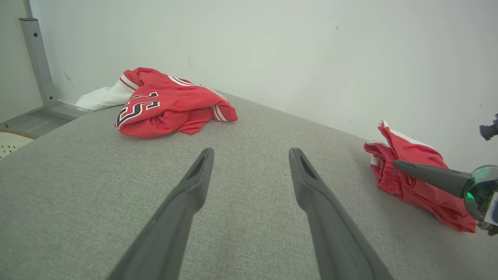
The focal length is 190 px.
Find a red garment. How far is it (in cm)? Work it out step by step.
Position in the image: (172, 105)
Edge pixels: (128, 101), (235, 113)
Apparent size = √((235 - 128)² + (113 - 101)²) = 108 px
Physical size ≈ 16.3 cm
Distance from the camera = focal length · physical size / apparent size = 190 · 16.3 / 108 = 28.7 cm
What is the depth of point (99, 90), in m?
0.335
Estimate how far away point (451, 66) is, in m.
0.531
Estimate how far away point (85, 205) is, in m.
0.185
